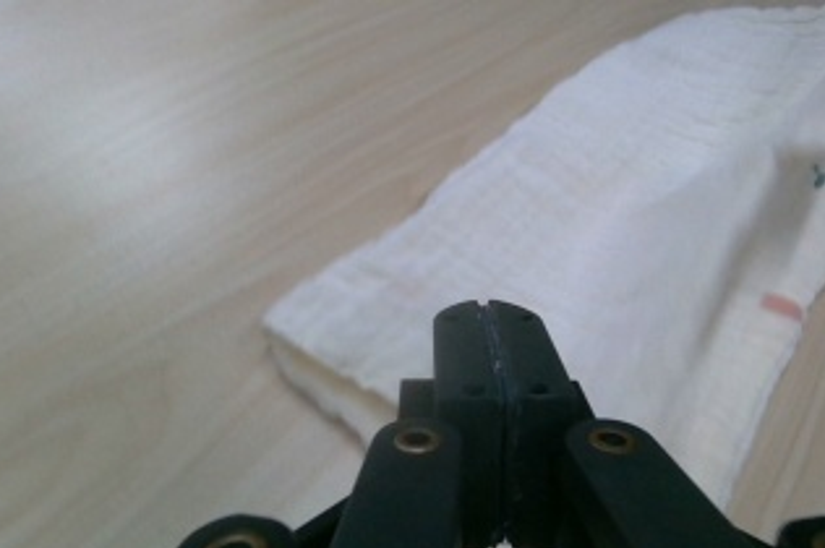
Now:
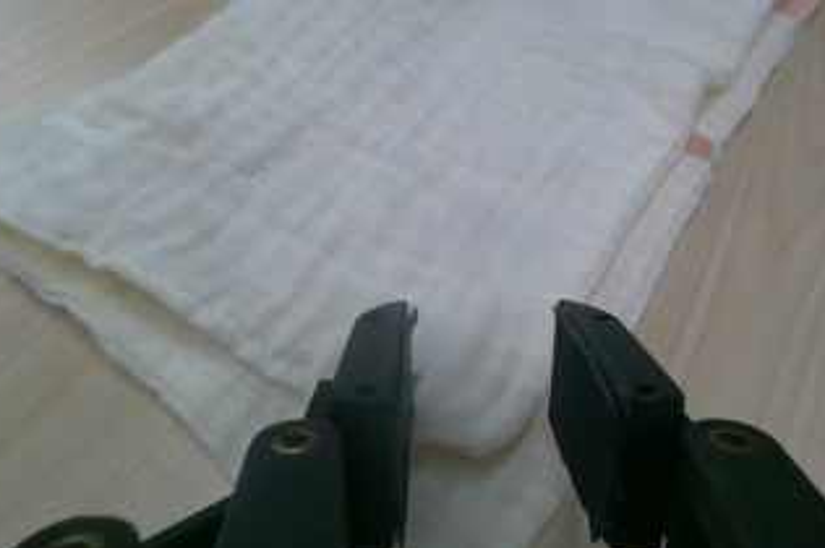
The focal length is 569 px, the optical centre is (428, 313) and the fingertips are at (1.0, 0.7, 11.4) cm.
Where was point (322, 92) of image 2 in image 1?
[503, 261]
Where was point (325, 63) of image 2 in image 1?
[503, 239]
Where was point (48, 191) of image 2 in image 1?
[330, 332]
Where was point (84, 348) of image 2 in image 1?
[357, 448]
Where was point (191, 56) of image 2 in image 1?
[414, 233]
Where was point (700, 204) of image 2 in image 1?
[794, 357]
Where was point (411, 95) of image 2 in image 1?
[563, 264]
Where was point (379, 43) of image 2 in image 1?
[539, 224]
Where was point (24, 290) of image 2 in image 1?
[311, 402]
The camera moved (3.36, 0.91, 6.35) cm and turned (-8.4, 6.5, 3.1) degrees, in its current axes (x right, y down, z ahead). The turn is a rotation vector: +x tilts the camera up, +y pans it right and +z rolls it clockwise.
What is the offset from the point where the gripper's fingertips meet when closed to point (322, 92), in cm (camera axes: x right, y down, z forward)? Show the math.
In image 1: (503, 261)
Lens distortion: small
Corrected for the turn = (503, 261) rotated by (8.4, -6.5, -3.1) degrees = (434, 174)
Disparity in x = 434 - 322 = 112 px
Pixels from centre = 434 - 428 = 6 px
Depth = (focal length * move right - pixels from centre * move ahead) / disparity = (569 * 3.36 - 6 * 6.35) / 112 = (1911.84 - 38.1) / 112 = 1873.74 / 112 = 16.7 cm
Right of the camera = (x - centre x) * depth / focal length = (322 - 428) * 16.7 / 569 = -3.1 cm
Down from the camera = (y - centre y) * depth / focal length = (92 - 313) * 16.7 / 569 = -6.5 cm
Offset = (right, down, depth) - fingertips = (-3.1, -6.5, 16.7) - (1.0, 0.7, 11.4) = (-4.1, -7.2, 5.3) cm
Between the fingers? no
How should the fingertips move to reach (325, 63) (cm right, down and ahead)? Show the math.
In image 1: (503, 239)
Lens distortion: small
Corrected for the turn = (503, 239) rotated by (8.4, -6.5, -3.1) degrees = (433, 150)
Disparity in x = 433 - 325 = 108 px
Pixels from centre = 433 - 428 = 5 px
Depth = (focal length * move right - pixels from centre * move ahead) / disparity = (569 * 3.36 - 5 * 6.35) / 108 = (1911.84 - 31.75) / 108 = 1880.09 / 108 = 17.4 cm
Right of the camera = (x - centre x) * depth / focal length = (325 - 428) * 17.4 / 569 = -3.1 cm
Down from the camera = (y - centre y) * depth / focal length = (63 - 313) * 17.4 / 569 = -7.6 cm
Offset = (right, down, depth) - fingertips = (-3.1, -7.6, 17.4) - (1.0, 0.7, 11.4) = (-4.1, -8.3, 6.0) cm
Between the fingers? no
